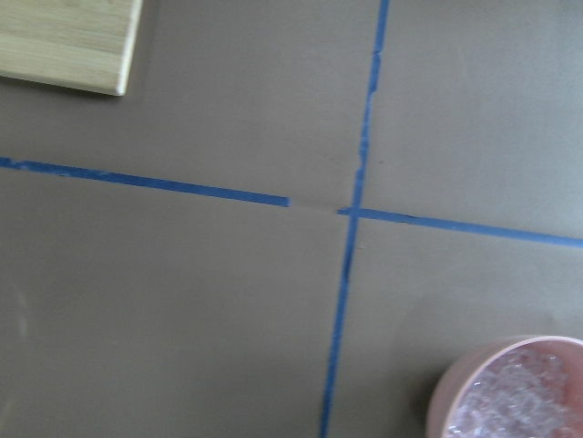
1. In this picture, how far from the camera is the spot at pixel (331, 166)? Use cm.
That's 45.5 centimetres.
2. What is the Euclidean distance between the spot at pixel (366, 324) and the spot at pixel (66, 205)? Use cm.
Best guess: 33.2 centimetres.
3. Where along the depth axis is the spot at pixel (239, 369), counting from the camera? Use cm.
Around 43.4 centimetres.
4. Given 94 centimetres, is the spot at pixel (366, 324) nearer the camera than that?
yes
